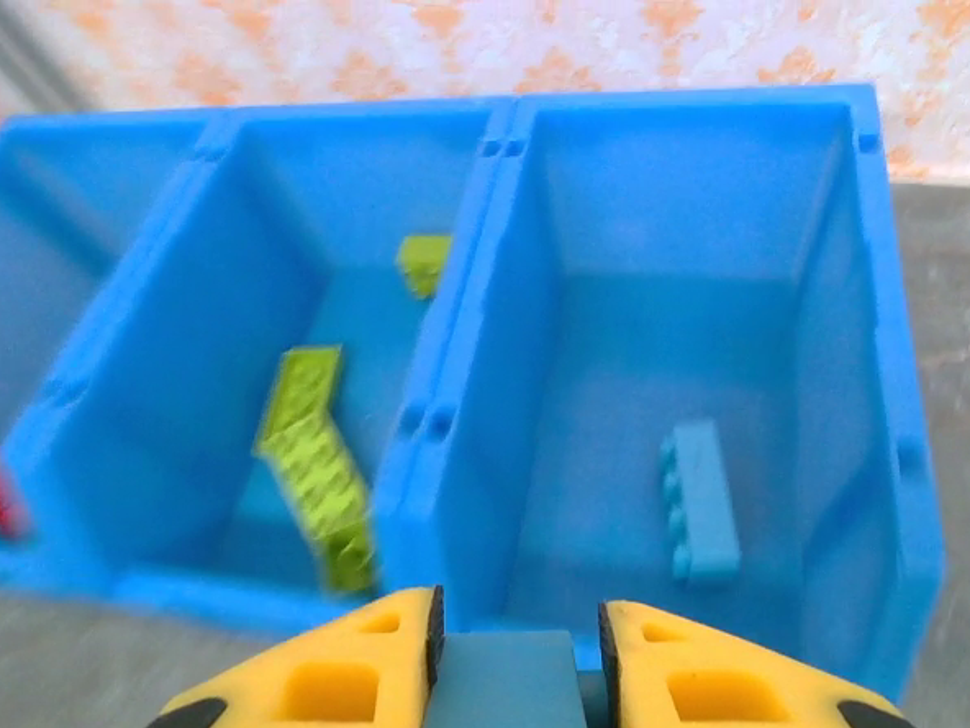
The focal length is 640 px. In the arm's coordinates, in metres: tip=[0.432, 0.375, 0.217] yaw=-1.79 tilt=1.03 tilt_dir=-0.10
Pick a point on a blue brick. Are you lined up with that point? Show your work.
Blue brick: at (507, 709)
Spot straight below the gripper: (531, 629)
Error right in the picture ≈ 0.002 m
Error up in the picture ≈ -0.013 m
Picture right, in the arm's axes = (cos(yaw), sin(yaw)) = (cos(-1.79), sin(-1.79)) = (-0.217, -0.976)
Picture up, in the arm's axes = (-sin(yaw), cos(yaw)) = (0.976, -0.217)
Move = error right × picture right + error up × picture up = 0.002 × (-0.217, -0.976) + (-0.013) × (0.976, -0.217) = (-0.013, 0.001) m
New position = tip + move = (0.432, 0.375) + (-0.013, 0.001) = (0.419, 0.376) m
Length of the move = √((-0.013)² + 0.001²) = 0.013 m
Lined up (within 0.02 m)? 0.013 < 0.02, so yes
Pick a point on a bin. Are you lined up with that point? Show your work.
Bin: at (474, 386)
Spot straight below the gripper: (531, 629)
Error right in the picture ≈ -0.037 m
Error up in the picture ≈ 0.103 m
Picture right, in the arm's axes = (cos(yaw), sin(yaw)) = (cos(-1.79), sin(-1.79)) = (-0.217, -0.976)
Picture up, in the arm's axes = (-sin(yaw), cos(yaw)) = (0.976, -0.217)
Move = error right × picture right + error up × picture up = -0.037 × (-0.217, -0.976) + 0.103 × (0.976, -0.217) = (0.109, 0.014) m
New position = tip + move = (0.432, 0.375) + (0.109, 0.014) = (0.541, 0.389) m
Length of the move = √(0.109² + 0.014²) = 0.110 m
Lined up (within 0.02 m)? 0.110 ≥ 0.02, so no
